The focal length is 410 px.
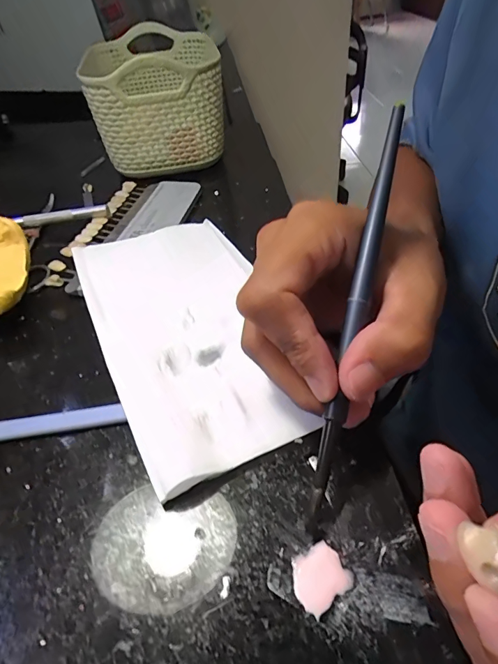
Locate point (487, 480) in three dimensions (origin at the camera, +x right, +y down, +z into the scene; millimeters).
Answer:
(162, 101, 276)

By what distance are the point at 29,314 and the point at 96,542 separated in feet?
0.508

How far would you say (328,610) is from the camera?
5.16 inches

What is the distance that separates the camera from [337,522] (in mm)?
150

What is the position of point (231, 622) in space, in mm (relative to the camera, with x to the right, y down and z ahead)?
(-5, 93, 130)

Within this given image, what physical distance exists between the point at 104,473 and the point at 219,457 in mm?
50

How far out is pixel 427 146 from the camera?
320mm

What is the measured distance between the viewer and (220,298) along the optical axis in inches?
13.77

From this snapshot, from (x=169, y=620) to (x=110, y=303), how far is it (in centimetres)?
23.0

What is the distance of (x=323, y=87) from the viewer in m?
1.091

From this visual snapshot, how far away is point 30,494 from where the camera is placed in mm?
166

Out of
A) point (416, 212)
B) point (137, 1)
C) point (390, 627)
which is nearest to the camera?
point (390, 627)

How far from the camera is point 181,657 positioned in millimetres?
125

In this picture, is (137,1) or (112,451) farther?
(137,1)

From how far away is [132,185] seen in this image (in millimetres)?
348

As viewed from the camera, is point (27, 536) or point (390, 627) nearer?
point (390, 627)

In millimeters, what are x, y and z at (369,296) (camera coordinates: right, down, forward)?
(46, -13, 156)

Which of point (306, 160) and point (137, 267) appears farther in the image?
point (306, 160)

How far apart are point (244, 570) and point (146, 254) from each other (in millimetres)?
226

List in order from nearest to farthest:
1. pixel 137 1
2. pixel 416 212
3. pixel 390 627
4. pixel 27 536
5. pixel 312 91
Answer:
pixel 390 627, pixel 27 536, pixel 416 212, pixel 137 1, pixel 312 91

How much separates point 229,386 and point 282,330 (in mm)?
64

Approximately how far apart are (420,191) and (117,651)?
37.3 cm

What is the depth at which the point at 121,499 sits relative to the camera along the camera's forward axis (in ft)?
0.528
